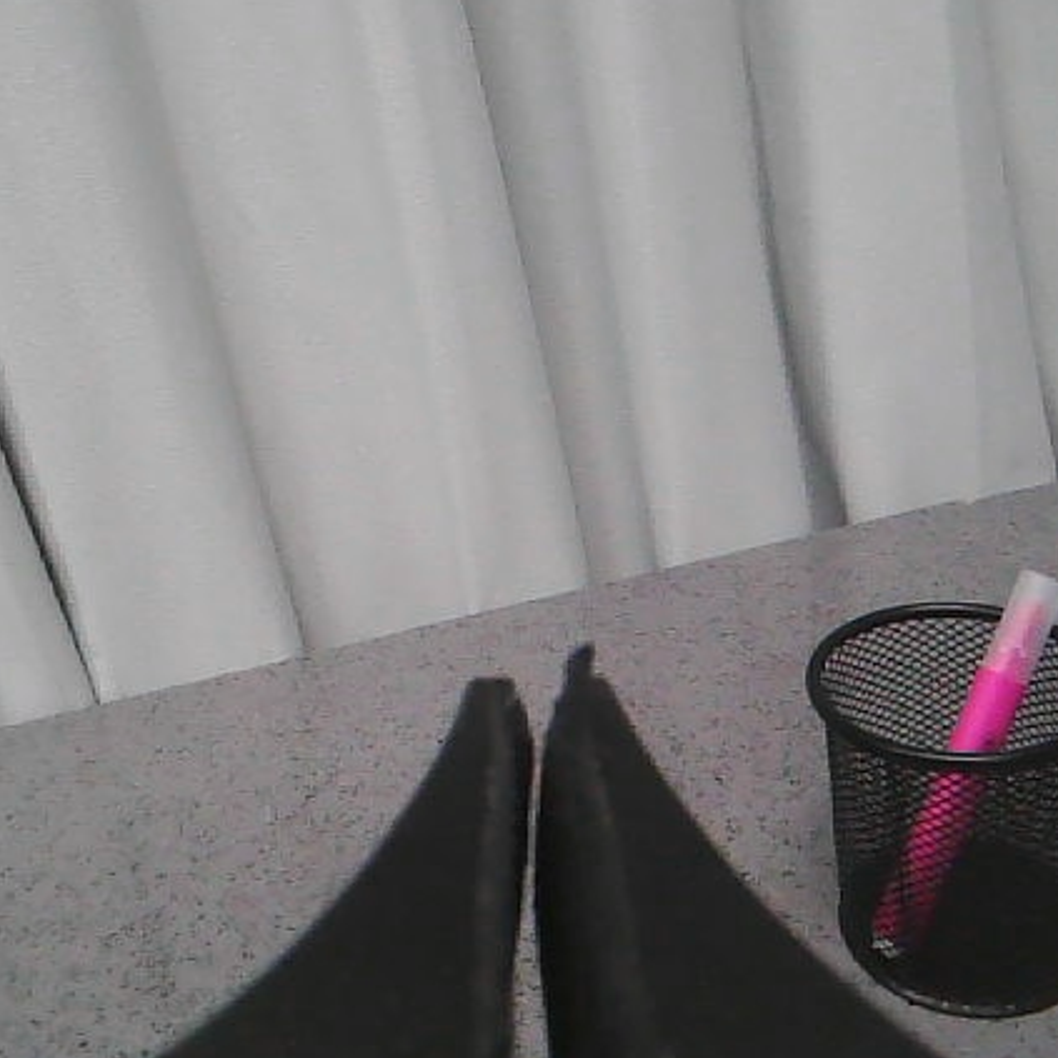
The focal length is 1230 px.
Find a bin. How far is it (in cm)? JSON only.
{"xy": [1036, 919], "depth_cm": 37.4}
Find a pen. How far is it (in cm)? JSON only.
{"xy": [979, 719], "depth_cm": 39.0}
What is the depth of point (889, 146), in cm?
64.4
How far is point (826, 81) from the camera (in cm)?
63.8
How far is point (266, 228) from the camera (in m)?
0.625
